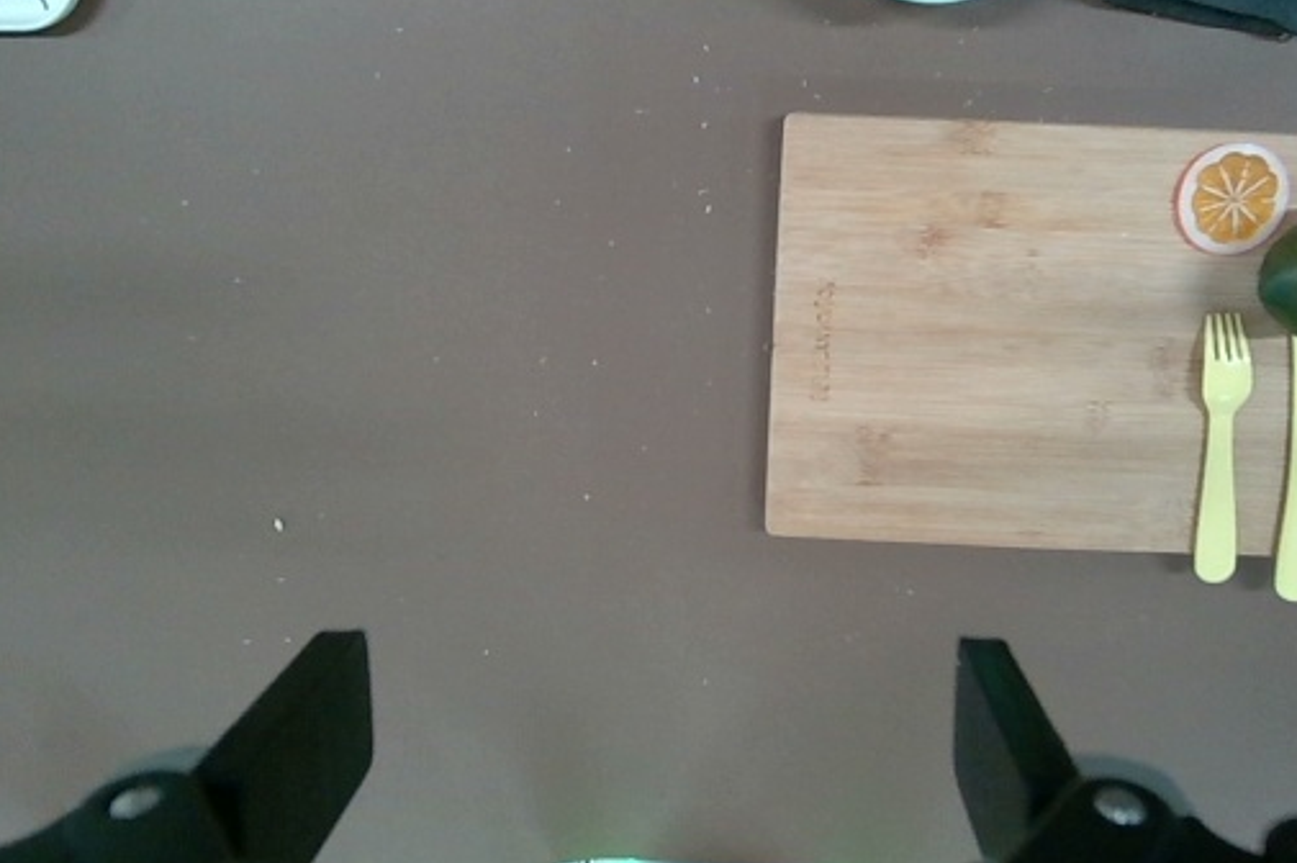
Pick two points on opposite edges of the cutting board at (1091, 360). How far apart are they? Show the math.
Real size ≈ 23.7 cm
Edges: (1083, 547), (1102, 126)
Size in pixels = √((1102 - 1083)² + (547 - 126)²) = 421 px
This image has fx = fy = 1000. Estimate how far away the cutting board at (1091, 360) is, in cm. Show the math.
Depth = focal length · real size / size in pixels = 1000 · 23.7 / 421 = 56.3 cm
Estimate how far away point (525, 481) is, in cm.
58.1
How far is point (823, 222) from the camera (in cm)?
52.3
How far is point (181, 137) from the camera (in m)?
0.54
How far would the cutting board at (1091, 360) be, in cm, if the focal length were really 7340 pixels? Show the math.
Depth = focal length · real size / size in pixels = 7340 · 23.7 / 421 = 413.2 cm
